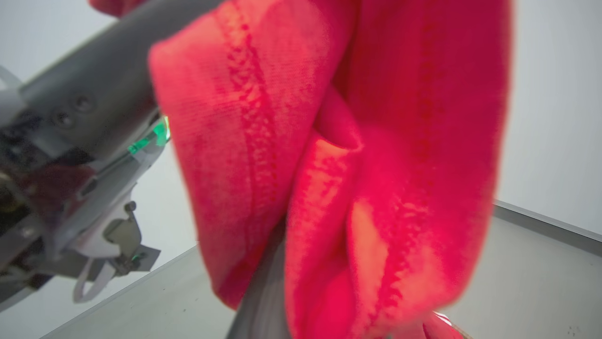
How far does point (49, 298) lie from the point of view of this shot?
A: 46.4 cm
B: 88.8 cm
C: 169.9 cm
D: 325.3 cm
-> A
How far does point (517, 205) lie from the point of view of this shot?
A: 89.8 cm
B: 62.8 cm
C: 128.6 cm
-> B
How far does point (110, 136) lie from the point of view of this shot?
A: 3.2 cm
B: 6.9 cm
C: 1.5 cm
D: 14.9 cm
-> B
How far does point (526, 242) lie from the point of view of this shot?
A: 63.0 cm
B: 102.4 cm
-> A
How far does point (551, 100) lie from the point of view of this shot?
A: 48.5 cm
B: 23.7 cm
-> A
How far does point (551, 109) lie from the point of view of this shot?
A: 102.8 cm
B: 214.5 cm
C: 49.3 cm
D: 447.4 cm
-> C
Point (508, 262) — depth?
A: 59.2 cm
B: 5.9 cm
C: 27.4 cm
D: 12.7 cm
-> A
